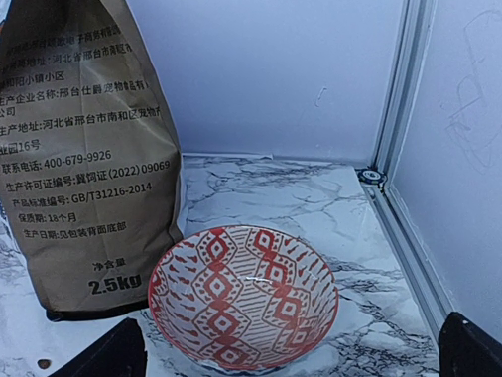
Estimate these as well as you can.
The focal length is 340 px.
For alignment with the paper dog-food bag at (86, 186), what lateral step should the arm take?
Roughly 11.7 cm left for the paper dog-food bag.
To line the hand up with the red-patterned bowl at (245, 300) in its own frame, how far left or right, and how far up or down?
Move 3.4 cm left and 11.0 cm down.
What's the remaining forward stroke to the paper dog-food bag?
Looks like 9.0 cm.
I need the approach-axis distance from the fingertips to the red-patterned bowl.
That'd be 11.7 cm.
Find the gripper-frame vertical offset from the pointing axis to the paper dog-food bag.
Around 0.3 cm up, I think.
